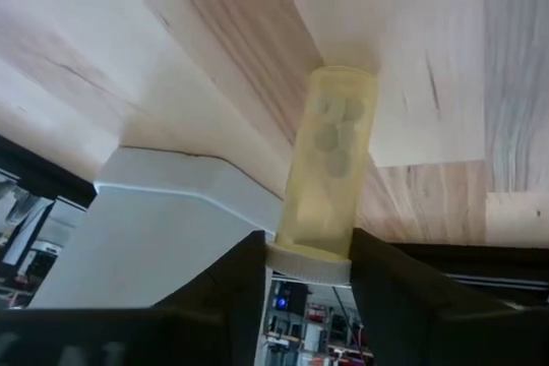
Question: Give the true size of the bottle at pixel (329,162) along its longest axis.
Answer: 6.8 centimetres

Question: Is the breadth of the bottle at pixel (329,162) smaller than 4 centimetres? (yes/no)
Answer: yes

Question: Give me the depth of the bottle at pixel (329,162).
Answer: 9.9 centimetres

